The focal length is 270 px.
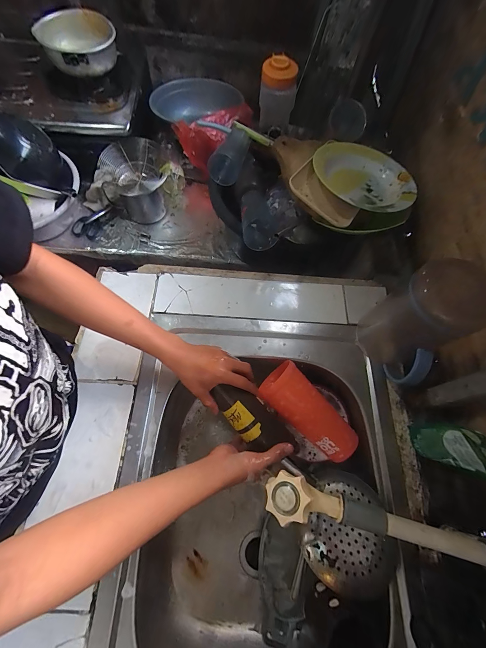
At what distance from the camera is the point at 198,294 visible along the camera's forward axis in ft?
1.831

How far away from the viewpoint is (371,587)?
15.84 inches

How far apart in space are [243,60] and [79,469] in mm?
1248

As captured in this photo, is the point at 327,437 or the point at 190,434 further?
the point at 190,434

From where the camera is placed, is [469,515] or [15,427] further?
[469,515]

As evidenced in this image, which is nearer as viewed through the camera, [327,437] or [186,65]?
[327,437]

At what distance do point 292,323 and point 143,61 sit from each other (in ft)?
3.653

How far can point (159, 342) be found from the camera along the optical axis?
0.399 metres

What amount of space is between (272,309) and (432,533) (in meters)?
0.399

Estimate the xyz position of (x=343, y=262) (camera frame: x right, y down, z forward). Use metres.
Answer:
(0.268, -0.165, 0.715)

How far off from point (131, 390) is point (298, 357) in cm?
31.4

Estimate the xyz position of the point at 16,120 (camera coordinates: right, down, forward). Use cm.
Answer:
(-55.0, -49.4, 64.8)

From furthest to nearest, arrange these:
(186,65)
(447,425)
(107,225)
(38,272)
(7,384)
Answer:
(186,65), (107,225), (447,425), (38,272), (7,384)

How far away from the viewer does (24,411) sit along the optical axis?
0.244m

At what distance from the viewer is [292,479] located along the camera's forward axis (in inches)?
11.19

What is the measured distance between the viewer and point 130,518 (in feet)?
0.973

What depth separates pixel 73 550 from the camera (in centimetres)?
25.7

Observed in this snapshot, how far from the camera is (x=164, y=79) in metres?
1.035

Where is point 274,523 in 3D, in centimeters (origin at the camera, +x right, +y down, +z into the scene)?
(6.0, 37.5, 50.0)

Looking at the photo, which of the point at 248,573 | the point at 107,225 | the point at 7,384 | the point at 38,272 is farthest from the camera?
the point at 107,225

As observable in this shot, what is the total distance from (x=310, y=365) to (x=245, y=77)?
102.3 cm

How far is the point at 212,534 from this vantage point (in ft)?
1.603

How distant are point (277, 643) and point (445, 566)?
29.2cm
